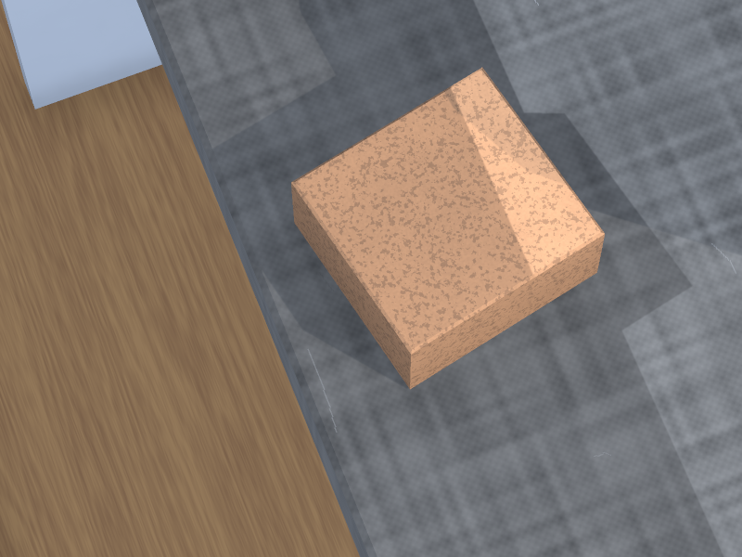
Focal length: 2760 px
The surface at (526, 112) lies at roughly 80.7 cm from the camera.
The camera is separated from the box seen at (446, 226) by 76.0 cm.
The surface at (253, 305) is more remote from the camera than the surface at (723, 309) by 92.6 cm.
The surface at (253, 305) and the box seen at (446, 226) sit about 95.6 cm from each other.
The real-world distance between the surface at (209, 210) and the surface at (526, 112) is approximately 93.8 cm.
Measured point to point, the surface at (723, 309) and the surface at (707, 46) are 8.2 cm apart.
